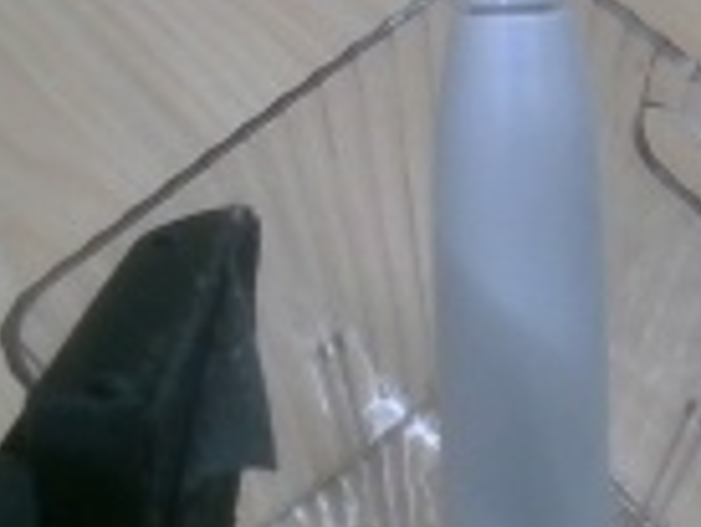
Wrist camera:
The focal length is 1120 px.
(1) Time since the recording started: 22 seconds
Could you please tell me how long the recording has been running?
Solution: The recording has been running for 22 seconds.
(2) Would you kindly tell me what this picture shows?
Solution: A smooth, pale blue-grey, tapered object is seen over a clear ridged tray on a light wood-look surface, with a dark gripper finger at the left.
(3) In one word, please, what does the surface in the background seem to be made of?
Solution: Wood
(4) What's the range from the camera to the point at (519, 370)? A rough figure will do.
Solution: 15 centimeters
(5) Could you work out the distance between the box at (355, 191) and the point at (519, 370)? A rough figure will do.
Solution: 4 centimeters
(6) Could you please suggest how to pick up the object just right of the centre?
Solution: Grip it gently by its sides.
